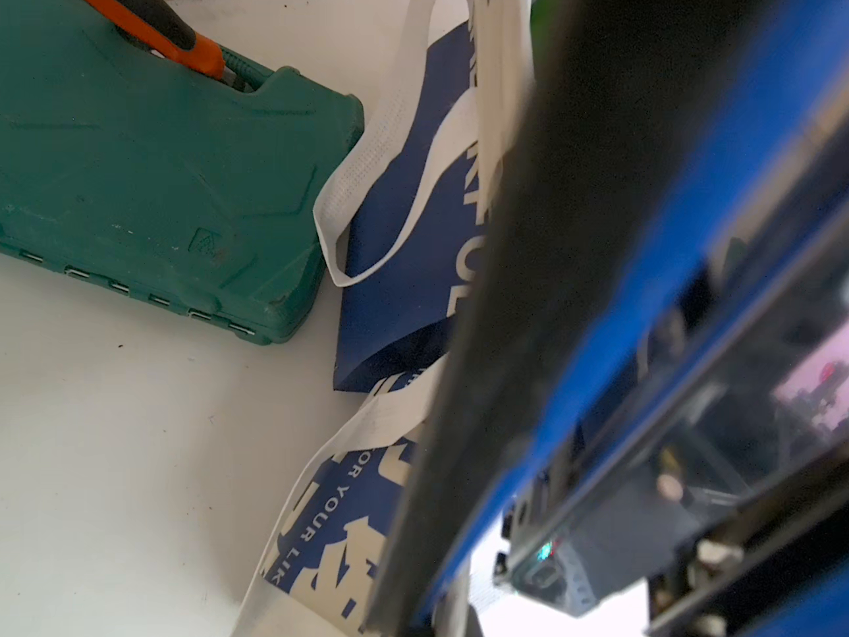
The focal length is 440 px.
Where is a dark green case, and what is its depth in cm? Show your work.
Location: (66, 152)
Opposite edges: (68, 274), (143, 49)
Span in the image = √((143 - 68)² + (274 - 49)²) = 237 px
Physical span ≈ 15.0 cm
Depth = focal length × physical span / span in the image = 440 × 15.0 / 237 = 27.8 cm
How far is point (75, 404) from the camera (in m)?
0.283
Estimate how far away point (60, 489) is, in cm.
27.1
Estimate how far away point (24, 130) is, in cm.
25.9
